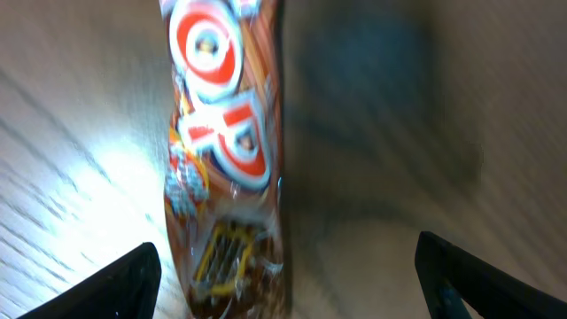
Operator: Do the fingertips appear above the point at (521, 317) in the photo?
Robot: yes
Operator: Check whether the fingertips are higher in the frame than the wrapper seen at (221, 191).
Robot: no
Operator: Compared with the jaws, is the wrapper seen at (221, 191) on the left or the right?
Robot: left
